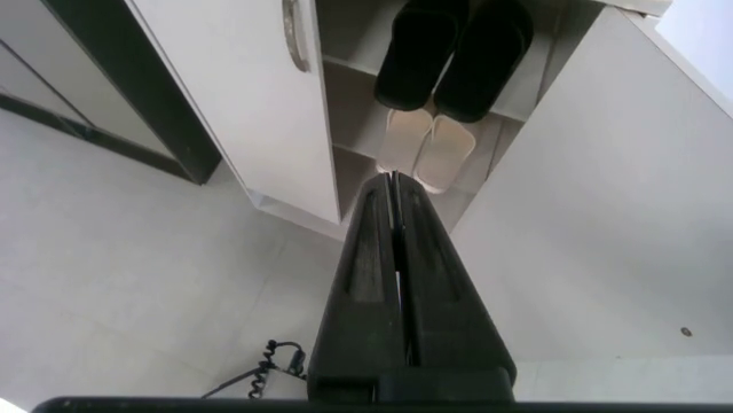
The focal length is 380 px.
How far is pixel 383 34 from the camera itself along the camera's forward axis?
56.5cm

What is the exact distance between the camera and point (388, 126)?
2.377 ft

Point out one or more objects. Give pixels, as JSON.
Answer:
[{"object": "flat white open door", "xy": [596, 172]}]

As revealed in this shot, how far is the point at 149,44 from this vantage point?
0.791 metres

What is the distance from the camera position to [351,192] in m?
0.964

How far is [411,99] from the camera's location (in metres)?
0.531
